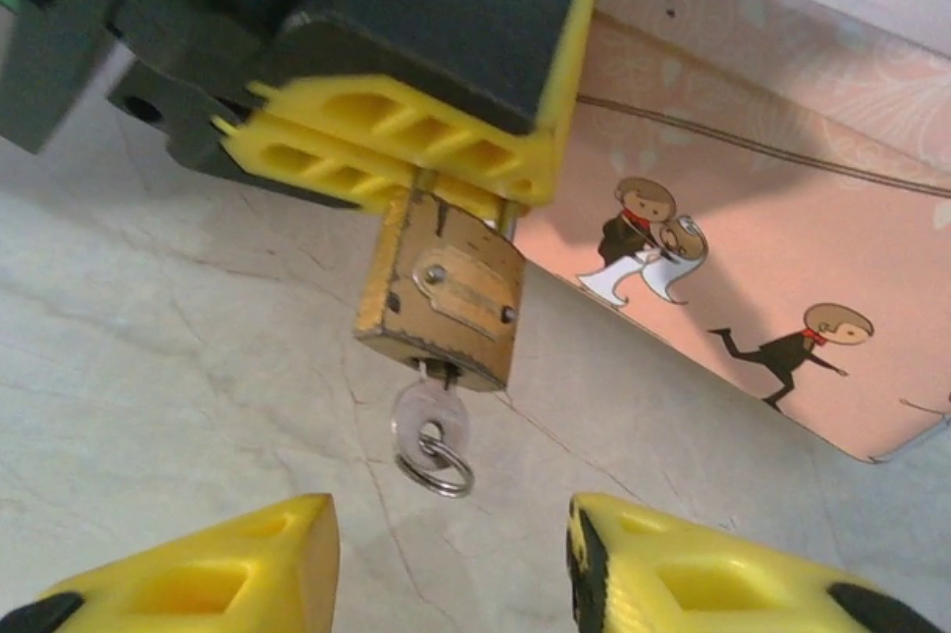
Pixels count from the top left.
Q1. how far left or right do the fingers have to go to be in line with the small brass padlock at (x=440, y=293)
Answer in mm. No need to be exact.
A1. 2 mm to the left

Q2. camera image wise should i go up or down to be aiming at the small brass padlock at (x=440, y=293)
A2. Up

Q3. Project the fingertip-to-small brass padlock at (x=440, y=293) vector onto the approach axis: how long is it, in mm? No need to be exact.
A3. About 7 mm

